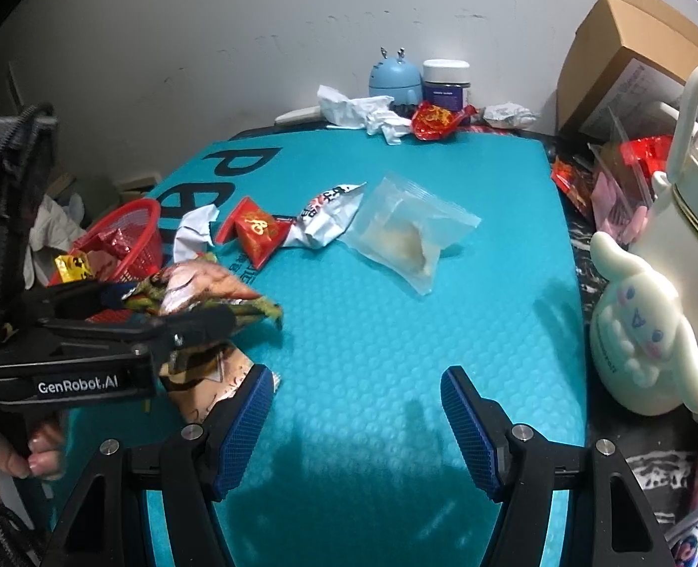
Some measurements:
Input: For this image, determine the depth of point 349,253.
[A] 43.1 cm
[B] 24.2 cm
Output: [B]
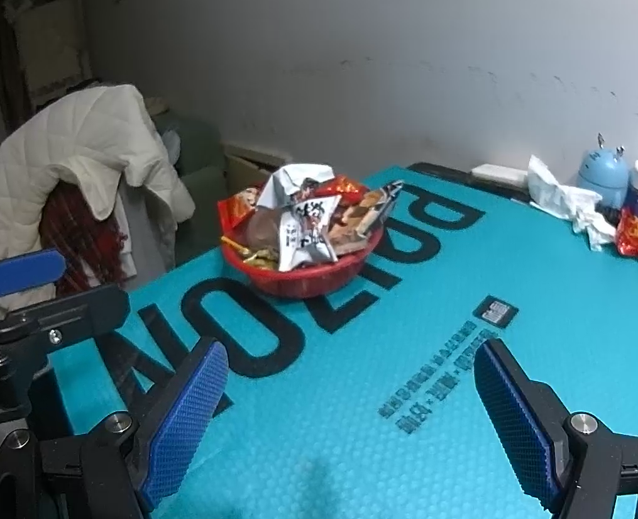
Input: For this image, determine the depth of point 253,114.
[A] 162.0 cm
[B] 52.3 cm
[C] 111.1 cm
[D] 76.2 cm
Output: [C]
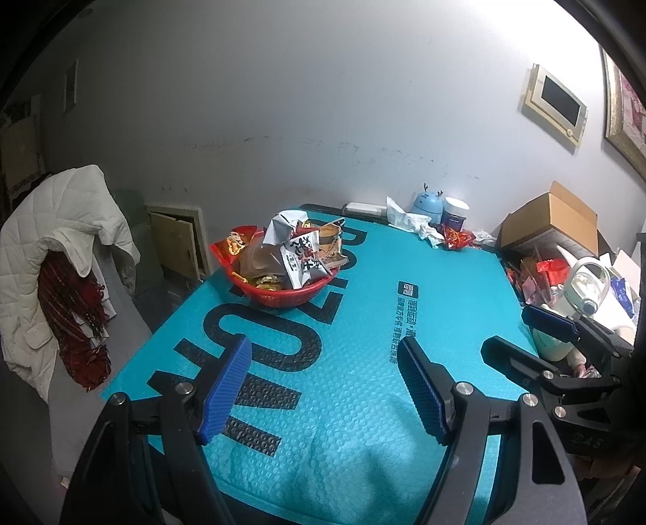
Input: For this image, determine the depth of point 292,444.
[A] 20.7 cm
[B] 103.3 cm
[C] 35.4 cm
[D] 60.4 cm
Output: [A]
